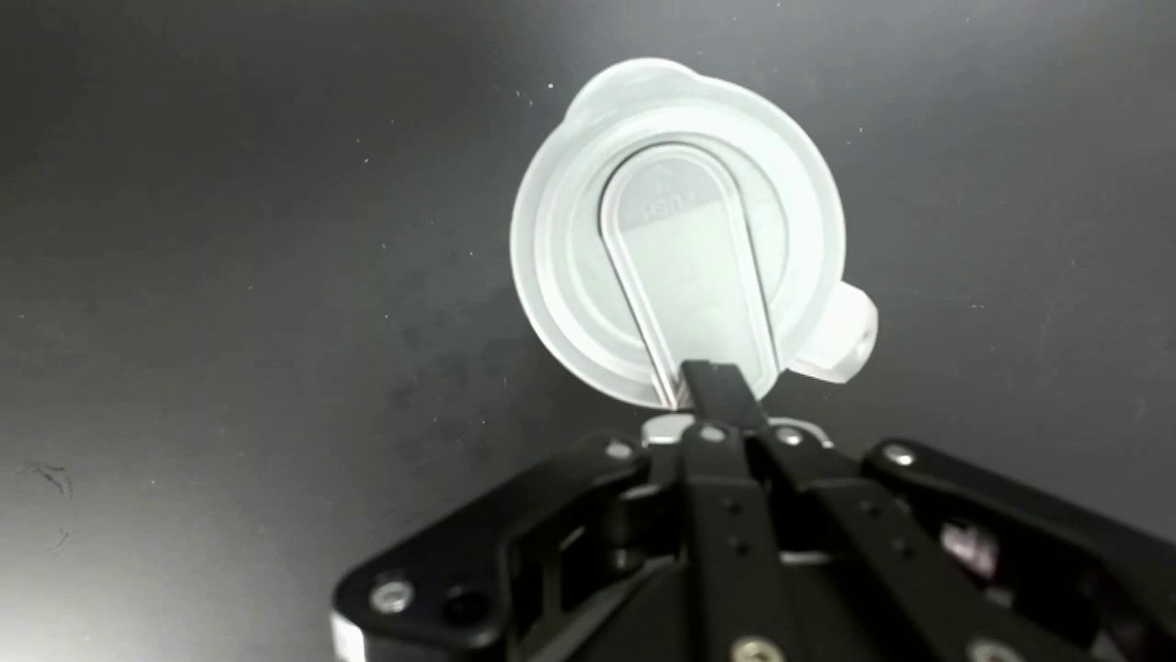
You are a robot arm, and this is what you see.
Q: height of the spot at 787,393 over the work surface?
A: 0.0 cm
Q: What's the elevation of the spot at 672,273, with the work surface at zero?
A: 23.6 cm
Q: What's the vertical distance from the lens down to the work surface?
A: 41.2 cm
